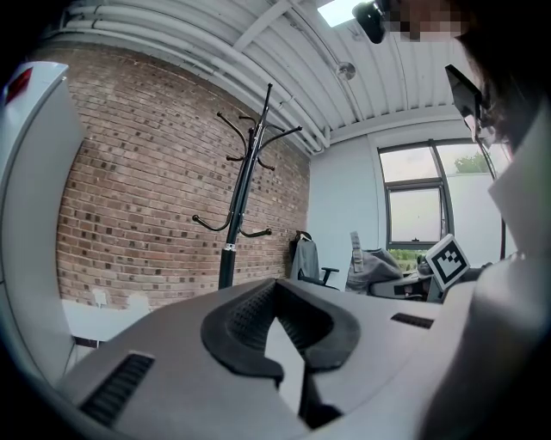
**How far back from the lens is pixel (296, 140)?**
The camera is separated from pixel (296, 140) by 189.0cm.

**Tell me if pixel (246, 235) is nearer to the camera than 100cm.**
Yes.

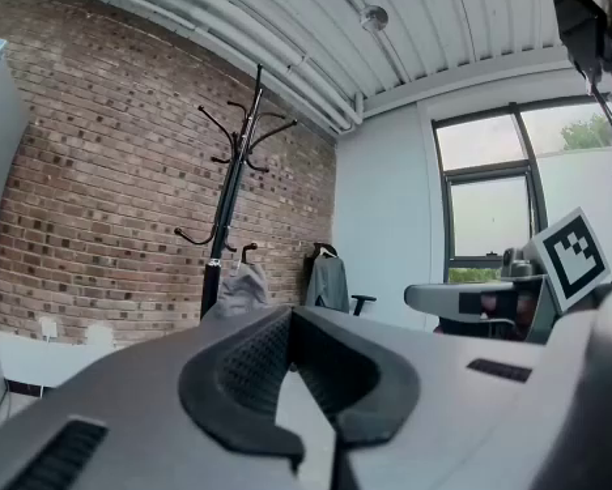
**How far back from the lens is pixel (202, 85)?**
The camera is separated from pixel (202, 85) by 102.6cm.

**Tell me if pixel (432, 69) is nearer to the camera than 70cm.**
No.

